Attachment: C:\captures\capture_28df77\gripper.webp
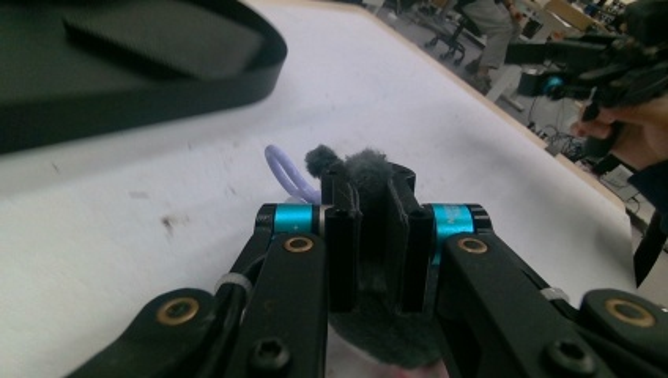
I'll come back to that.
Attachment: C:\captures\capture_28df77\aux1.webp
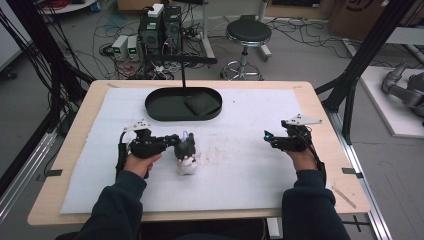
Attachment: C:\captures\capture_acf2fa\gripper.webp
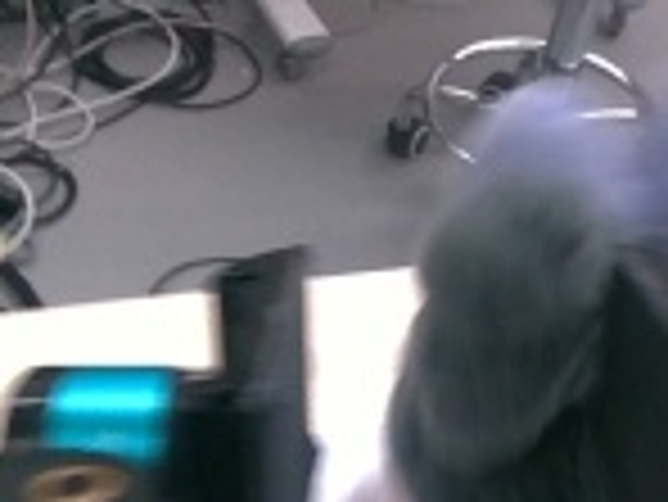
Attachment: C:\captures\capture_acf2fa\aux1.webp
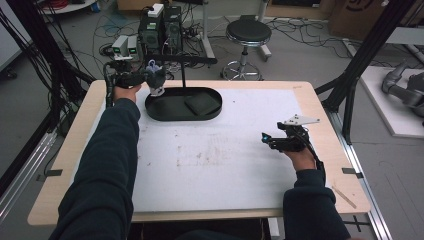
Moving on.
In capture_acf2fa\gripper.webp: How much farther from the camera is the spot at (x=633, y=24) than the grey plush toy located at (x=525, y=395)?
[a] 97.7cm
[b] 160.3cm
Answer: [b]
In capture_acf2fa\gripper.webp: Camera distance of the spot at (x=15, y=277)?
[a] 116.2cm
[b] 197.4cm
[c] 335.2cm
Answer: [a]
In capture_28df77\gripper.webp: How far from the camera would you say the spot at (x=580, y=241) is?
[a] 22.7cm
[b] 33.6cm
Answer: [b]
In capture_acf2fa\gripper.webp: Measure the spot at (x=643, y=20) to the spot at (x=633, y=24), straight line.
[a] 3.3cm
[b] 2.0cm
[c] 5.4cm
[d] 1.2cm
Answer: [a]
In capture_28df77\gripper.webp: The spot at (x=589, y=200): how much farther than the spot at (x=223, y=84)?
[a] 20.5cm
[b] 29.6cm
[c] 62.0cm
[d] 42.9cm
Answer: [a]
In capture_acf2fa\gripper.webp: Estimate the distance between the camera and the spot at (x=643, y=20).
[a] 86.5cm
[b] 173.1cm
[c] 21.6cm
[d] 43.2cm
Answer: [b]
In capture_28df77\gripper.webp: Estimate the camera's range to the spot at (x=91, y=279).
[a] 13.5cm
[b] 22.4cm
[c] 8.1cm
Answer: [a]
